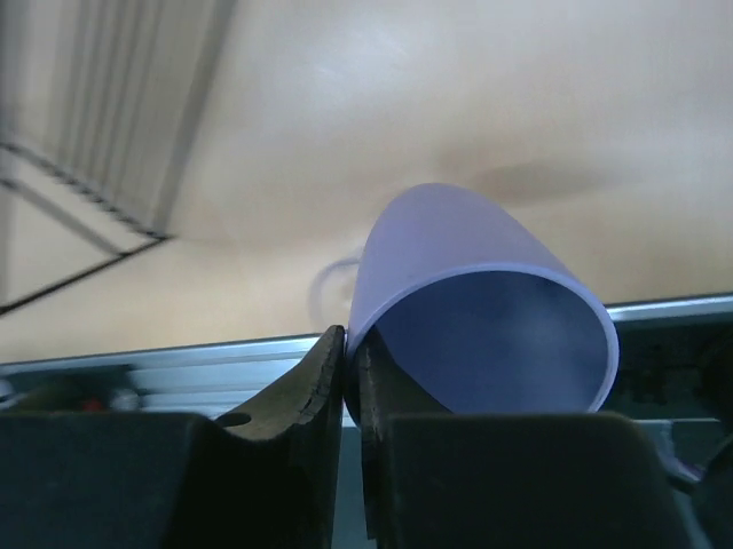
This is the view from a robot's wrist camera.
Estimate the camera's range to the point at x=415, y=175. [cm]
27
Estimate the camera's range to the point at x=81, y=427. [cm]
3
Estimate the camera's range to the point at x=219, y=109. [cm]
29
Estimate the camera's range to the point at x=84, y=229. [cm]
36
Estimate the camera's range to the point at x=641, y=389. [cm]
29
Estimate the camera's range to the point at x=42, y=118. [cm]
32
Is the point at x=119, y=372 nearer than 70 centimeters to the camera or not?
yes
